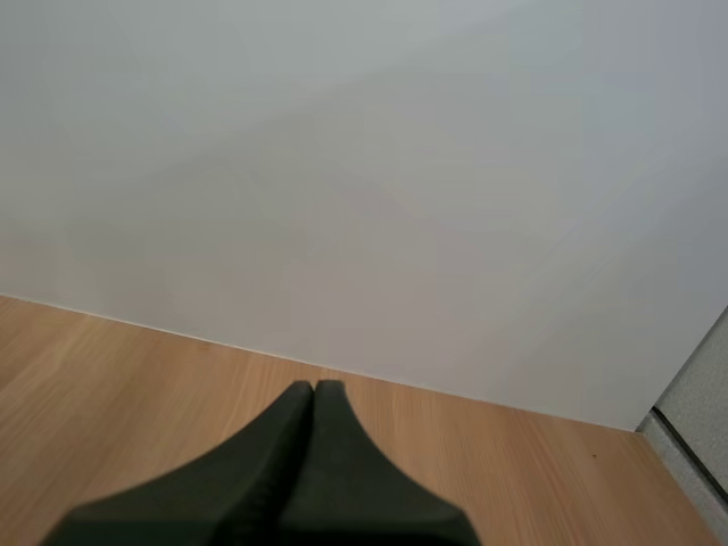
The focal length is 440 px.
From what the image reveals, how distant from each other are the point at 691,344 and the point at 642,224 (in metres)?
0.17

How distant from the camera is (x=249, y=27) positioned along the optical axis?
13.77 inches

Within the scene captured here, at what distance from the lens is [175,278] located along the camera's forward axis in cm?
46.1

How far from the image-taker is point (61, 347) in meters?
0.43

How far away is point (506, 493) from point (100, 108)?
0.51m

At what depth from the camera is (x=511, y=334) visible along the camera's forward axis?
489 mm

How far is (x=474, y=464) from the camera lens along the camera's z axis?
44.2 centimetres

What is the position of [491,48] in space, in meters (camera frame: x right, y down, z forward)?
(0.102, -0.187, 0.356)

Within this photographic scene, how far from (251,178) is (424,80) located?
6.94 inches

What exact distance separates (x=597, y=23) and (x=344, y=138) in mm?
223

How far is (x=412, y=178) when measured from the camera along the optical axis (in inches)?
16.02

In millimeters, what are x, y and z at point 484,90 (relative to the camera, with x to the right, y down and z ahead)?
(99, -159, 371)

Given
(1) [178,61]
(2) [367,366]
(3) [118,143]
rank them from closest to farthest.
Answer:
1. (1) [178,61]
2. (3) [118,143]
3. (2) [367,366]

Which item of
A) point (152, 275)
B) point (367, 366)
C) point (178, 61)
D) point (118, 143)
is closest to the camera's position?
point (178, 61)

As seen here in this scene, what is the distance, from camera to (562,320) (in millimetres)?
480

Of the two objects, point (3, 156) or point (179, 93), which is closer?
point (179, 93)

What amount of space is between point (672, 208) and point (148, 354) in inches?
21.43

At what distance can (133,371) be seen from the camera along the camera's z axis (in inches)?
17.02

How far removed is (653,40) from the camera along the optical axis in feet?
1.16

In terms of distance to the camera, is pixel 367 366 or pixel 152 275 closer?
pixel 152 275

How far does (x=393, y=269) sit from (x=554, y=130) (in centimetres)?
19.6

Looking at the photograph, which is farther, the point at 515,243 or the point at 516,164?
the point at 515,243

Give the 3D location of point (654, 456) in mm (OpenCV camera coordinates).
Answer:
(347, 216, 526)
